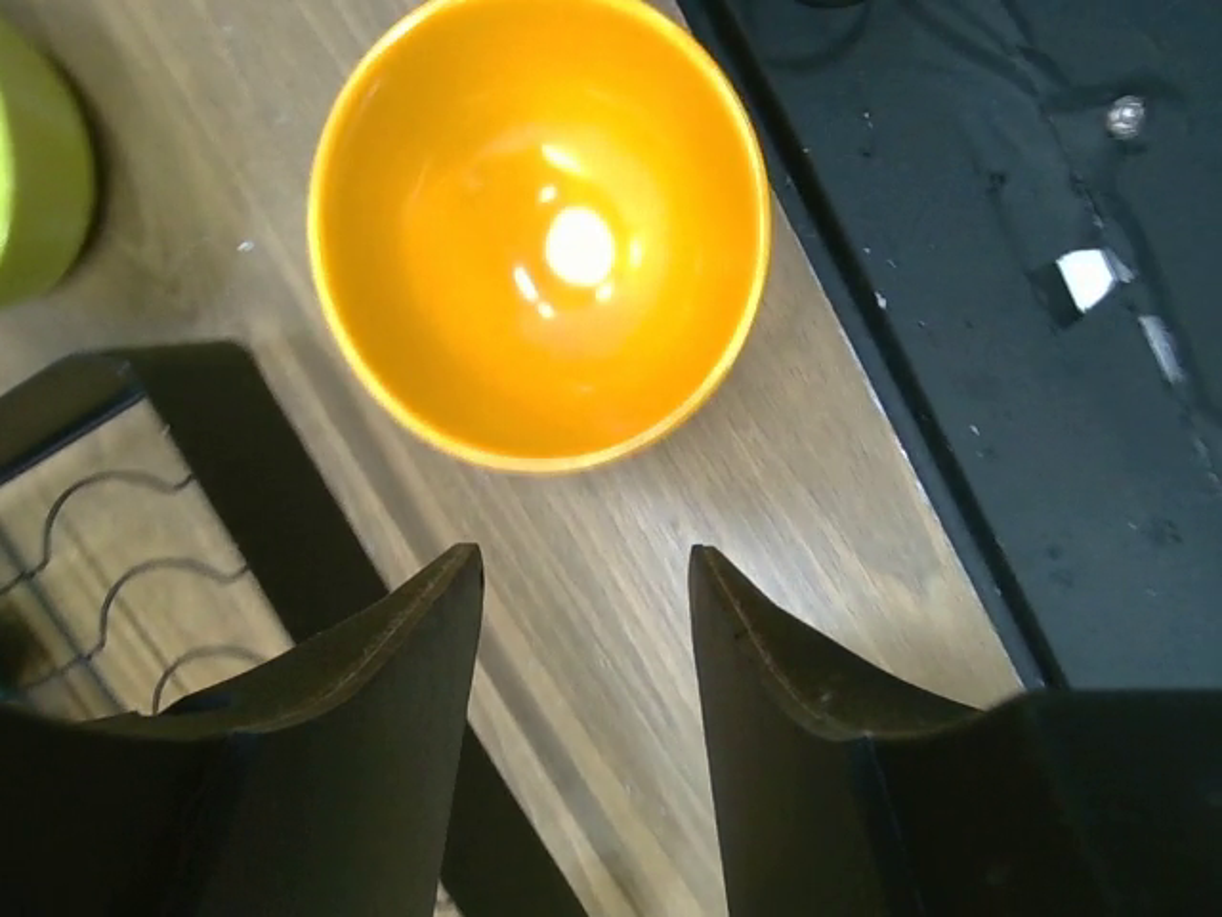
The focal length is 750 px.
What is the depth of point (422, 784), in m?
0.10
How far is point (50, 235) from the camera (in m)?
0.22
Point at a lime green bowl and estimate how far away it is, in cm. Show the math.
Pixel: (44, 138)
Endpoints: (47, 62), (47, 289)
Span in the image = 289 - 62 = 227 px
Actual span ≈ 6.8 cm
Distance from the camera = focal length * actual span / span in the image = 750 * 6.8 / 227 = 22.5 cm
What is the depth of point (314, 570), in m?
0.22
